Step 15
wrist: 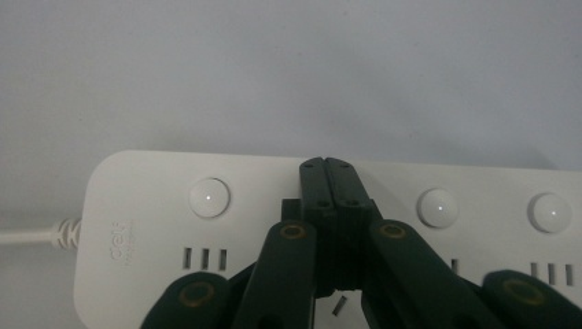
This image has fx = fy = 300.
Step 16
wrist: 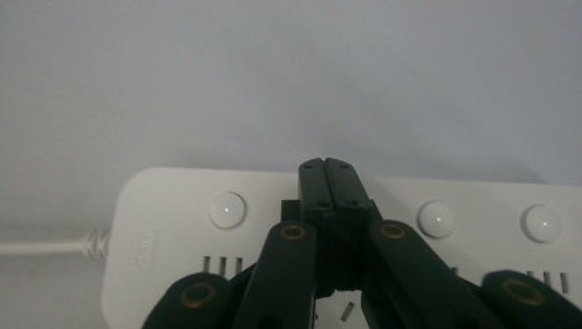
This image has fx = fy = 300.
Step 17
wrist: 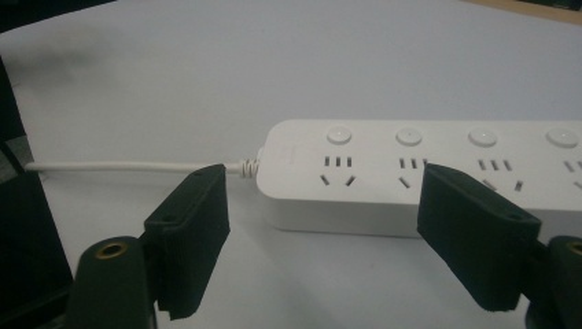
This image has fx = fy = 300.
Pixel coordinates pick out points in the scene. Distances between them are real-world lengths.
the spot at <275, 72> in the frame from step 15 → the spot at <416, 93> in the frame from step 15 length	3 inches
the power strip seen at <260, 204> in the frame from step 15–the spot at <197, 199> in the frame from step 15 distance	1 inch
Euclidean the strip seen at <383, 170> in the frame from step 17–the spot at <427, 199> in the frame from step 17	3 inches
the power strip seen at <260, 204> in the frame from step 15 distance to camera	4 inches
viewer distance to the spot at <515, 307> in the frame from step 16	2 inches
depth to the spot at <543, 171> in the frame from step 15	4 inches
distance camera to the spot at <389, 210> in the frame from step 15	4 inches
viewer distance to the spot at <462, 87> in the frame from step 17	10 inches
